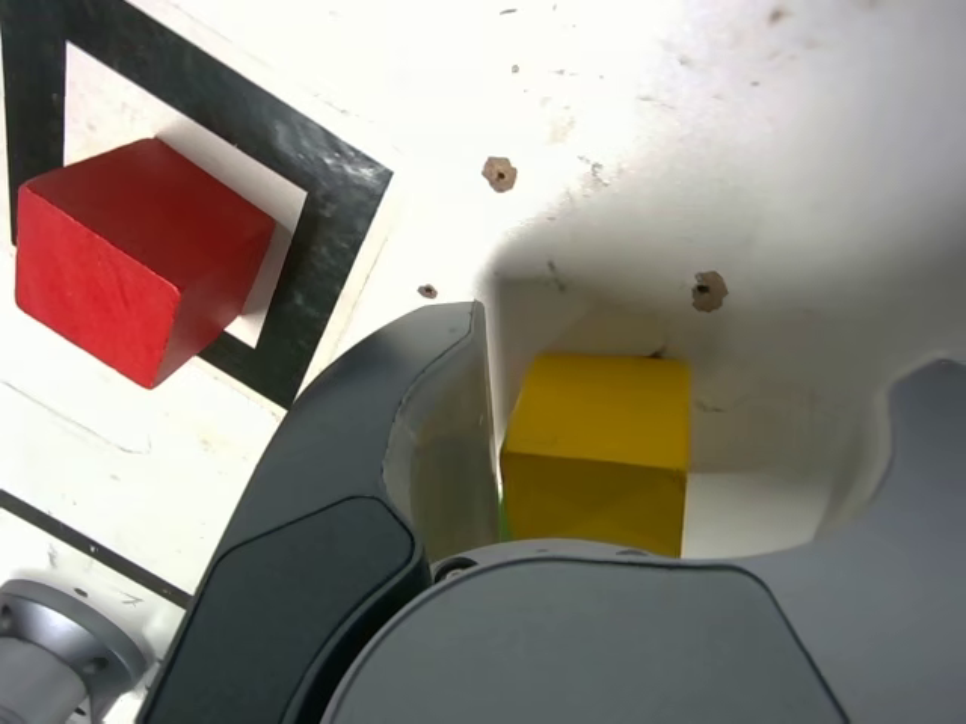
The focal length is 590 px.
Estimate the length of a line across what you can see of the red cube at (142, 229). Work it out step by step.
Physical span: about 5.5 cm
Edges: (72, 341), (187, 160)
Apparent span = sqrt((187 - 72)^2 + (341 - 160)^2) = 214 px
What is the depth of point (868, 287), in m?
0.127
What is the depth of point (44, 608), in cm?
34.8
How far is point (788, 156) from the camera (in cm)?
11.7
